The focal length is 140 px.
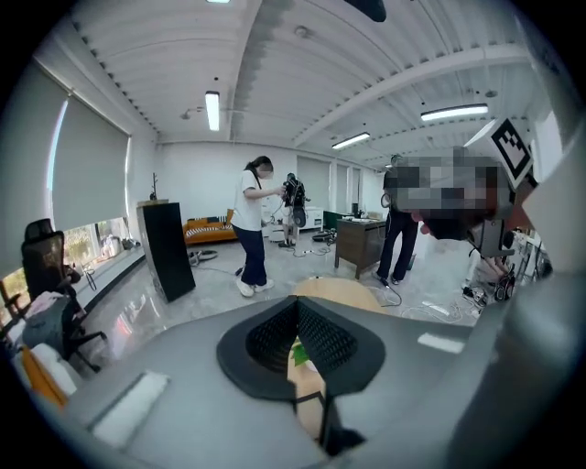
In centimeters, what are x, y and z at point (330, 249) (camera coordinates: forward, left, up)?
(290.9, -73.7, -38.6)

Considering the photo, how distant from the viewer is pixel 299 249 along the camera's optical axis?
2.908 m

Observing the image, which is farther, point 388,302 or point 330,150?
point 330,150

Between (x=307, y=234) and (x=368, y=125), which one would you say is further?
(x=307, y=234)

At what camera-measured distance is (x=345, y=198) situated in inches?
222.04

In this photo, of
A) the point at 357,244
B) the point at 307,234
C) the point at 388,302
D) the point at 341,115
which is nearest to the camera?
the point at 388,302

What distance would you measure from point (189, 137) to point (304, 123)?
2866 mm

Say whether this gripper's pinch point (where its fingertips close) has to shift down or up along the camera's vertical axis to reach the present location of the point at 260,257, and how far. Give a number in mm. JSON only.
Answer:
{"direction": "down", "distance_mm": 205}

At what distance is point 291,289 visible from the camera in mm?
1546

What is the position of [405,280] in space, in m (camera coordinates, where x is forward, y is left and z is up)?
(1.626, -1.571, -0.707)

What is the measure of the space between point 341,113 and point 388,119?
121.4 centimetres

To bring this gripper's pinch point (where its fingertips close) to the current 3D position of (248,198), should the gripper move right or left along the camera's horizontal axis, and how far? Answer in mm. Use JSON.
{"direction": "left", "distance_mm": 420}

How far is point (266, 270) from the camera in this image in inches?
78.33

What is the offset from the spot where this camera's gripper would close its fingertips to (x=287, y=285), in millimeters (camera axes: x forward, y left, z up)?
(1531, 116, -610)

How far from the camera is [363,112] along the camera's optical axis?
83.59 inches

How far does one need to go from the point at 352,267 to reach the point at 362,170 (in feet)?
17.009

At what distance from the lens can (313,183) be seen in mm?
4757

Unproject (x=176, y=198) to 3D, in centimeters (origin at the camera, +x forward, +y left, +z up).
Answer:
(281.3, 302.0, 84.5)

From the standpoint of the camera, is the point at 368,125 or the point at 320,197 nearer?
the point at 368,125

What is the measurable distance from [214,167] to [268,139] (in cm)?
168.4

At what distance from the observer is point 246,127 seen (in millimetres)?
2794

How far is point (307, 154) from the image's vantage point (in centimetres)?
437.2

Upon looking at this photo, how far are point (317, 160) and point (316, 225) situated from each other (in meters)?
2.393

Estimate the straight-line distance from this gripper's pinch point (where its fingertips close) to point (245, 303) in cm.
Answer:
145.0

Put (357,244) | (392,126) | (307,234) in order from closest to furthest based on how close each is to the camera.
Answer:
(357,244) → (392,126) → (307,234)

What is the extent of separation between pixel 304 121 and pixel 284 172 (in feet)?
5.511

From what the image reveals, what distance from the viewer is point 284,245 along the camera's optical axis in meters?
3.035
